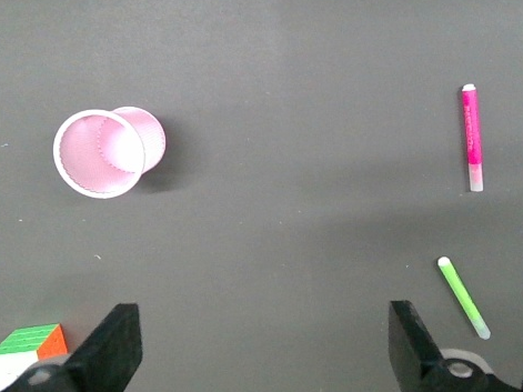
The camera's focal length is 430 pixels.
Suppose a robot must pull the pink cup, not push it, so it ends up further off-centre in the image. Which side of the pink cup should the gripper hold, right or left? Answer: left
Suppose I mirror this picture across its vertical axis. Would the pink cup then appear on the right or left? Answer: right
